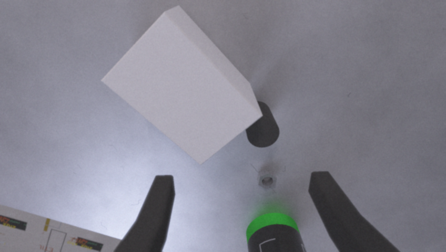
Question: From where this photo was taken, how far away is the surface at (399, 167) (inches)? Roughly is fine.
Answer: 10 inches

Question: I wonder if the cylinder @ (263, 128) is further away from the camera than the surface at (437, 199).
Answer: no

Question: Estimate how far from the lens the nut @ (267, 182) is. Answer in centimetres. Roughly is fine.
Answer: 26 centimetres

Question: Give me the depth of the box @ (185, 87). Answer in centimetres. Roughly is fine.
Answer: 15 centimetres

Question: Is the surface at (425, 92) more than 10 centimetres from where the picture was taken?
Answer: yes

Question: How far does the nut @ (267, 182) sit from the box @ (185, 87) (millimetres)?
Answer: 145 millimetres

